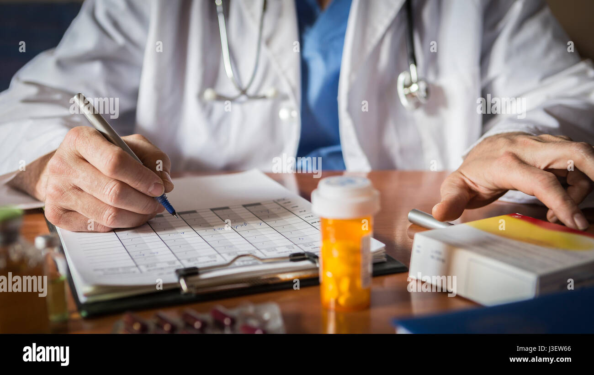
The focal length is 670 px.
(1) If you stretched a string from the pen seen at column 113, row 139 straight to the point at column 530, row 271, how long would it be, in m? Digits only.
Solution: 0.340
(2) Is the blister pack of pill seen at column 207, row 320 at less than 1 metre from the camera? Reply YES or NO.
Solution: YES
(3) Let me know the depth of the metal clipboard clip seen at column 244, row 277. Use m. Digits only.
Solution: 0.460
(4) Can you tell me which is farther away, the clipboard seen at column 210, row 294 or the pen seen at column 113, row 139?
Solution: pen
